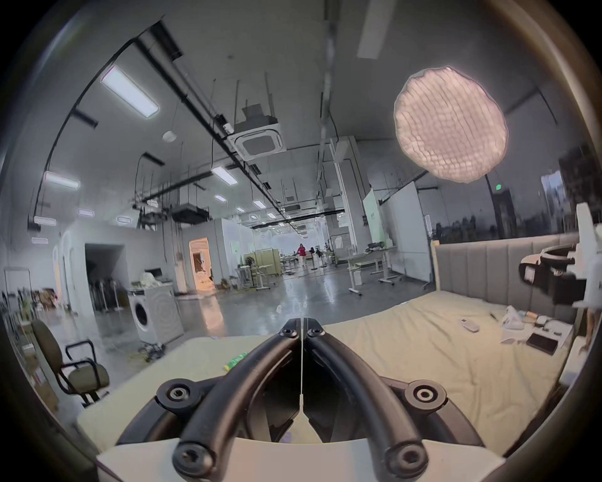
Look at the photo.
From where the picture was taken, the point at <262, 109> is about 4.15 m away.
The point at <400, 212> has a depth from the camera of 3.24 m.
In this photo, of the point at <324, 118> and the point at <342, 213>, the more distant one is the point at <342, 213>.
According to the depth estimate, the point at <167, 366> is 0.65 m from the camera.
